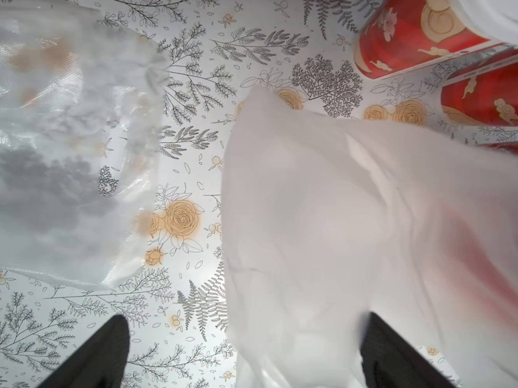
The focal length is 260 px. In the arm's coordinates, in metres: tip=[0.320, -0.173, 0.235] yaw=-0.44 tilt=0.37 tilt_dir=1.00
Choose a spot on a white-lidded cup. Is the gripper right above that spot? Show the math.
White-lidded cup: pixel (430, 24)
Spot straight below the gripper: (230, 201)
Offset right in the picture ≈ 0.129 m
Offset up in the picture ≈ 0.135 m
Picture right, in the arm's axes = (cos(yaw), sin(yaw)) = (cos(-0.44), sin(-0.44)) = (0.905, -0.426)
Picture up, in the arm's axes = (-sin(yaw), cos(yaw)) = (0.426, 0.905)
Move = offset right * picture right + offset up * picture up = 0.129 * (0.905, -0.426) + 0.135 * (0.426, 0.905) = (0.174, 0.067) m
New position = tip + move = (0.320, -0.173) + (0.174, 0.067) = (0.494, -0.106) m
Distance to move = sqrt(0.174^2 + 0.067^2) = 0.186 m
Lined up (within 0.02 m)? 0.186 >= 0.02, so no
